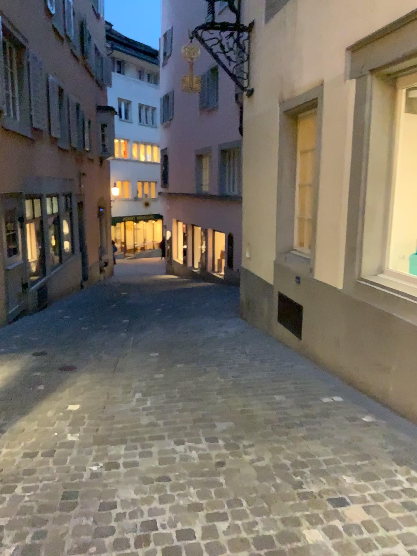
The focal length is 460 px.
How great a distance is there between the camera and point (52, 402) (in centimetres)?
369

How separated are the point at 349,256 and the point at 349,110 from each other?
1.25 m

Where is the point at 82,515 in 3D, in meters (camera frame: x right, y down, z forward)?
(-0.60, 1.17, 2.22)

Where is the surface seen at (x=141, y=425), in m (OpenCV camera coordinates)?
(-0.47, 1.08, 3.25)

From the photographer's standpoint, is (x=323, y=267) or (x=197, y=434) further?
(x=323, y=267)

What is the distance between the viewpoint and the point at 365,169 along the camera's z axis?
12.8ft

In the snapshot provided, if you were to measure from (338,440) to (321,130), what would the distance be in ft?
9.68

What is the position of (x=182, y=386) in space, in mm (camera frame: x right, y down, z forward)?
(-224, 1022, 4125)

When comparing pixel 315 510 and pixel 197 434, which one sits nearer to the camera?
pixel 315 510

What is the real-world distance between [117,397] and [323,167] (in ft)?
9.41

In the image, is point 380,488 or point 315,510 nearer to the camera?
point 315,510

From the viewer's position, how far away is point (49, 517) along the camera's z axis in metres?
2.21

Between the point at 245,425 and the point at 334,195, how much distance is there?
229cm

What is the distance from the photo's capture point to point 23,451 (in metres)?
2.83

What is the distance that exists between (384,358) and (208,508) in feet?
6.40

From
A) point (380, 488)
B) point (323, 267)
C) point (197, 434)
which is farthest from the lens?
point (323, 267)

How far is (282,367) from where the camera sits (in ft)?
15.3

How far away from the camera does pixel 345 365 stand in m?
4.16

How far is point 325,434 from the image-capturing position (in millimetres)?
3041

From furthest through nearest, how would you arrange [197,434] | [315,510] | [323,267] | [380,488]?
[323,267] → [197,434] → [380,488] → [315,510]

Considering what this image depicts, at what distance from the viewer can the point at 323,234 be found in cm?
457

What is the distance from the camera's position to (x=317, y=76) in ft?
15.1

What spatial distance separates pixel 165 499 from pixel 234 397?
5.09 feet
